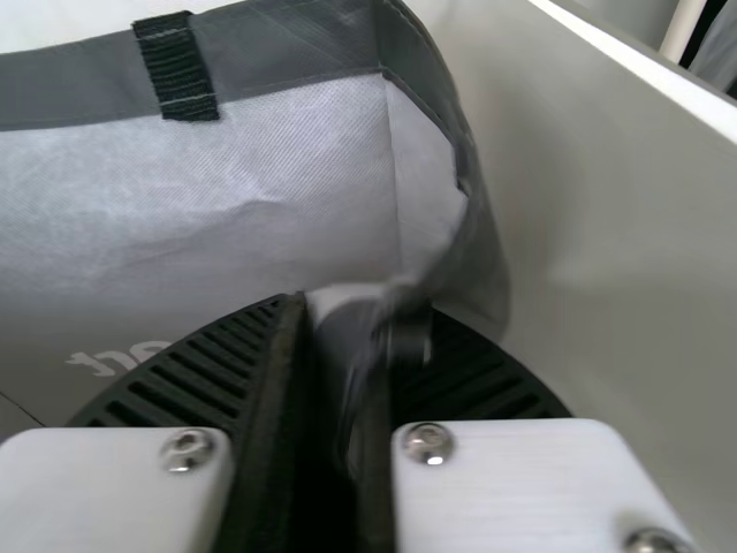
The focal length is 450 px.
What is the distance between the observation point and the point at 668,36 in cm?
43.4
